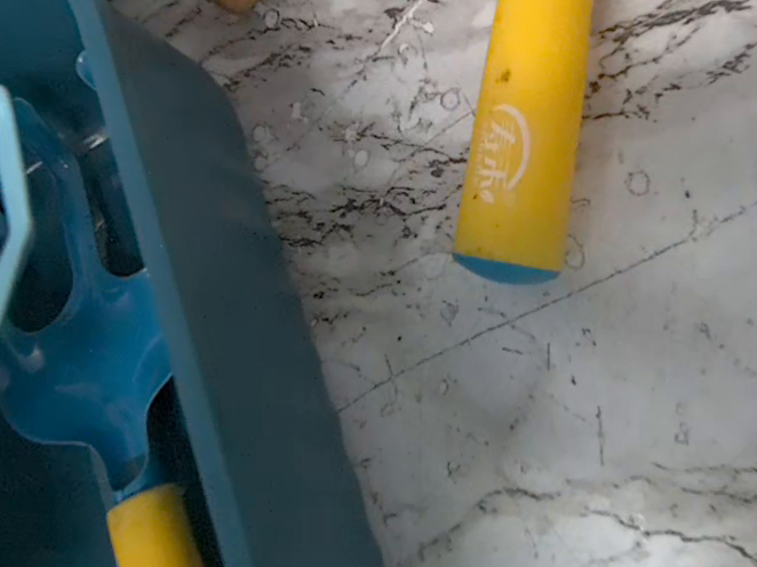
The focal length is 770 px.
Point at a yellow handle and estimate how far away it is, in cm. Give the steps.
Location: (516, 204)
Opposite edges: (493, 31), (588, 45)
Apparent size = √((588 − 493)² + (45 − 31)²) = 96 px
True size ≈ 2.1 cm
Distance from the camera = focal length × true size ÷ apparent size = 770 × 2.1 ÷ 96 = 16.8 cm
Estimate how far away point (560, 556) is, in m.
0.18
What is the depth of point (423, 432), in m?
0.19
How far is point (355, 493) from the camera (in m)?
0.18
